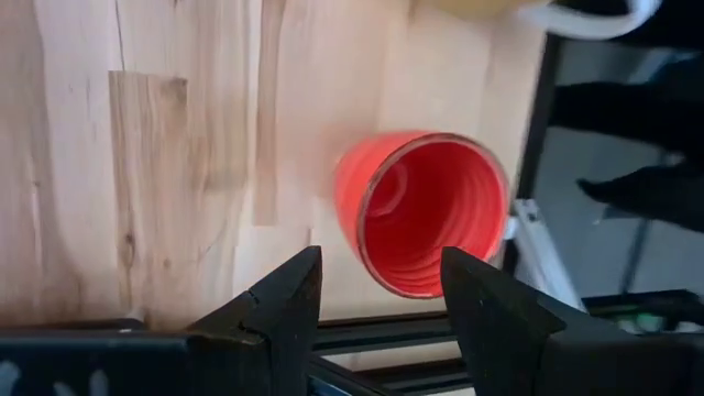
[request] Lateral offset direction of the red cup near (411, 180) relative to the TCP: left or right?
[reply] right
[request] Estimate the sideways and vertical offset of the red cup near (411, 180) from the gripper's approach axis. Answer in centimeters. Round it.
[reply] 3 to the right and 2 down
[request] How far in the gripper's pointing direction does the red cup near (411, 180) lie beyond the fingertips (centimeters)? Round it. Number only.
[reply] 16
